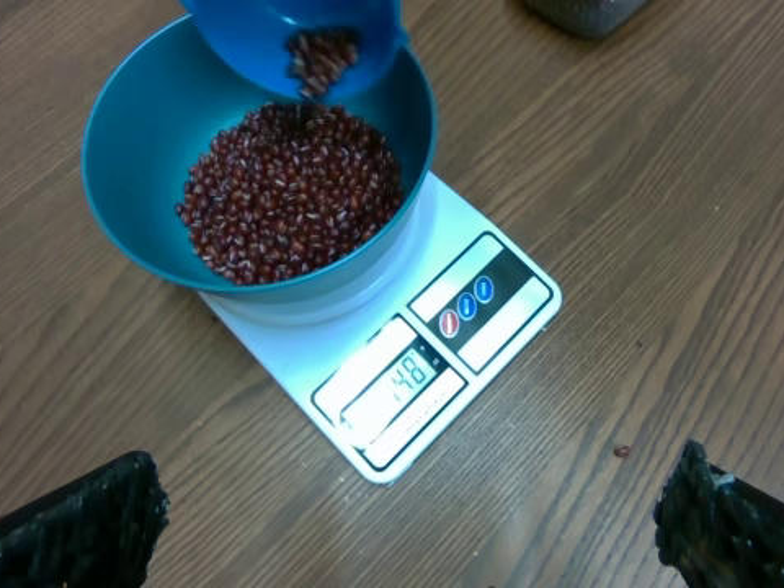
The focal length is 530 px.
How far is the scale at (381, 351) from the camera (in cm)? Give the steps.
Physical size ≈ 15.1 cm
Opposite edges: (290, 395), (482, 216)
Size in pixels = √((482 − 290)² + (395 − 216)²) = 262 px
Depth = focal length × physical size ÷ size in pixels = 530 × 15.1 ÷ 262 = 30.5 cm
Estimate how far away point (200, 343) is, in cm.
31.8
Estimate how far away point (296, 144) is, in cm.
29.7
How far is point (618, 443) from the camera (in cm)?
29.1
